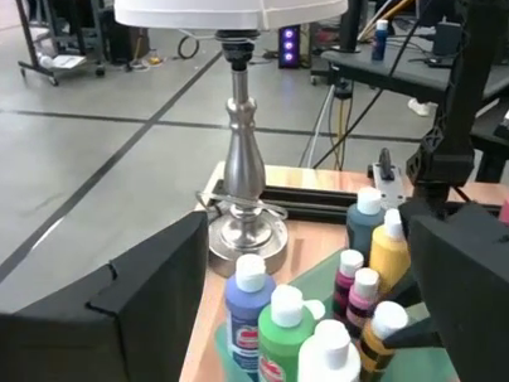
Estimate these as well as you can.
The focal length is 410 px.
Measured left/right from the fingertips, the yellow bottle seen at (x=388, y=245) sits 116 mm right.
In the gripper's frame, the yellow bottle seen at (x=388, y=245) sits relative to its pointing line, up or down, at 186 mm down.
